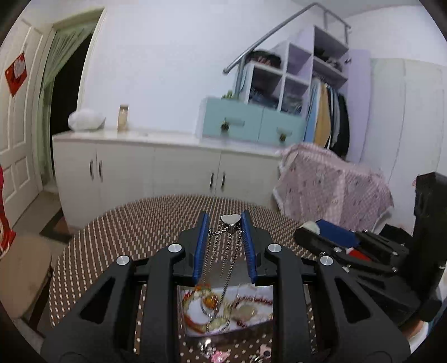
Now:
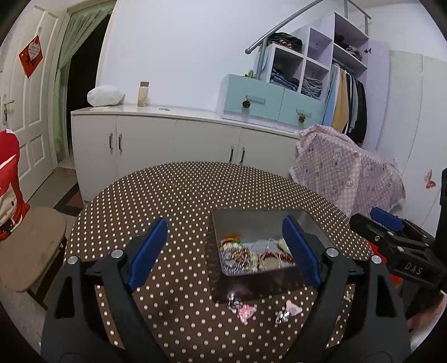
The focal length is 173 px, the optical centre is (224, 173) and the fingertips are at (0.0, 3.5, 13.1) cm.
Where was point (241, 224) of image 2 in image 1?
[209, 273]
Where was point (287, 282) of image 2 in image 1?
[262, 328]
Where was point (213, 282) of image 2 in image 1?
[186, 330]
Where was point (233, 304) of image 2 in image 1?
[206, 350]
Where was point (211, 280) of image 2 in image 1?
[185, 327]
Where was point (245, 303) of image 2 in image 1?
[219, 349]
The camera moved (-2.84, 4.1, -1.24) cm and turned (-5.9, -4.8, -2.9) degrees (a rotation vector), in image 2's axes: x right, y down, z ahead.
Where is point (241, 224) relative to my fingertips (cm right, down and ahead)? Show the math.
Match in image 1: (209, 273)
Lens distortion: too large to triangulate
Estimated depth ≈ 21.7 cm
Right of the camera ≈ 2.1 cm
Down from the camera ≈ 6.6 cm
Offset = (right, down, depth) − fingertips = (2.1, 6.6, 21.7) − (0.0, 3.5, 13.1) = (2.1, 3.1, 8.6) cm
Would the fingertips close on that exact spot? no
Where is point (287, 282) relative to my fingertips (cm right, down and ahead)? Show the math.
Match in image 1: (262, 328)
Lens distortion: too large to triangulate
Estimated depth ≈ 14.7 cm
Right of the camera ≈ 6.5 cm
Down from the camera ≈ 11.5 cm
Offset = (right, down, depth) − fingertips = (6.5, 11.5, 14.7) − (0.0, 3.5, 13.1) = (6.5, 8.0, 1.6) cm
Would the fingertips close on that exact spot? no
